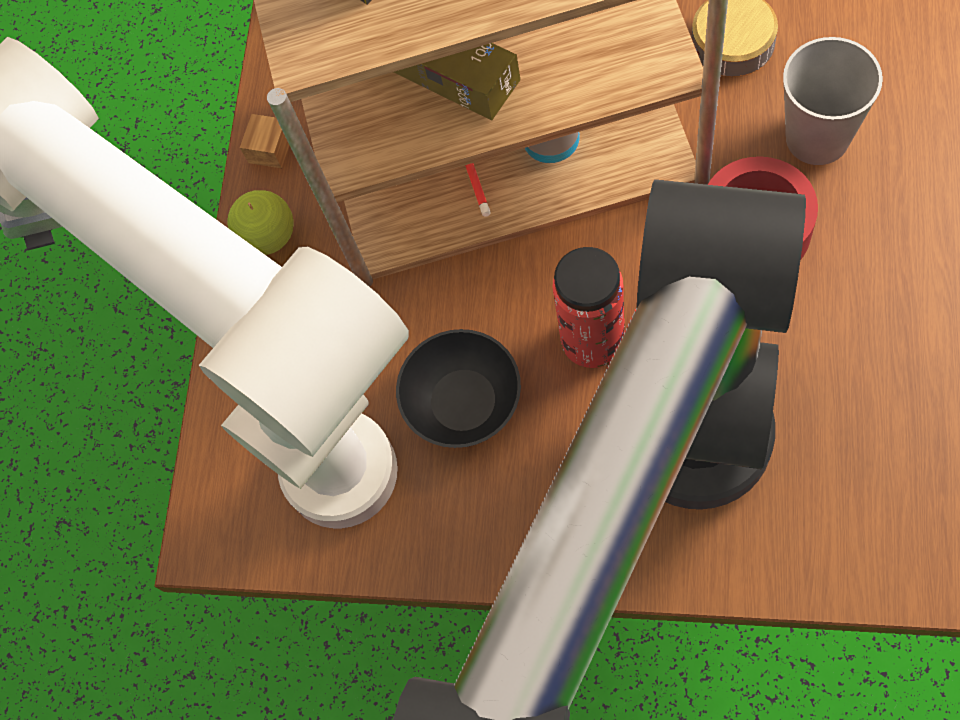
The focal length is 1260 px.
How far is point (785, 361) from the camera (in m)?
1.174
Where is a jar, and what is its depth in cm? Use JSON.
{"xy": [589, 306], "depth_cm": 106.1}
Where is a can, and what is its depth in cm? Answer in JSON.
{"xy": [741, 36], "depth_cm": 126.6}
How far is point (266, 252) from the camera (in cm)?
125.1
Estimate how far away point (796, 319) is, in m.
1.188
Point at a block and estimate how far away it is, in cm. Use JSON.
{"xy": [264, 142], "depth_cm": 129.2}
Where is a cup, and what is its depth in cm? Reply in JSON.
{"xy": [828, 91], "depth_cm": 123.3}
